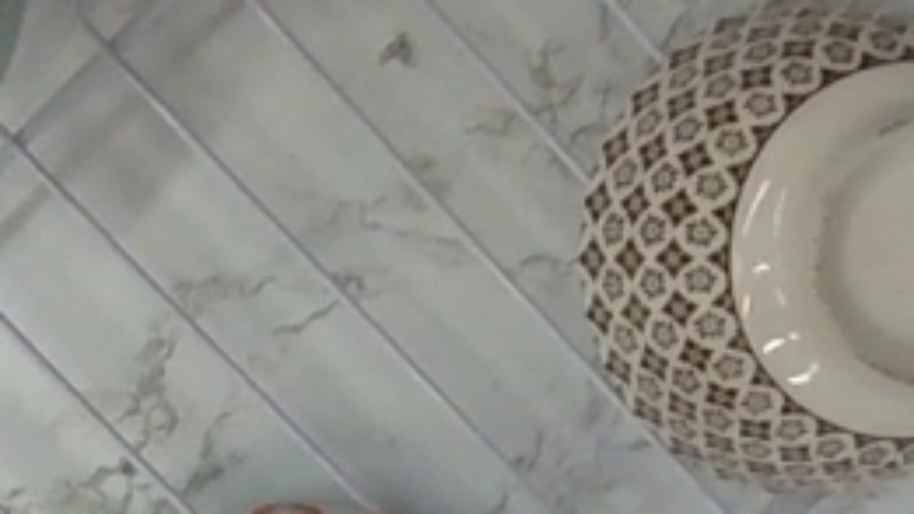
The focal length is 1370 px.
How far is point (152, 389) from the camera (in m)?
0.33
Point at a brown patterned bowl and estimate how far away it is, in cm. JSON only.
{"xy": [838, 208], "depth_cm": 25.9}
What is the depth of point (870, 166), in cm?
25.8
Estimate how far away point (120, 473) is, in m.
0.34
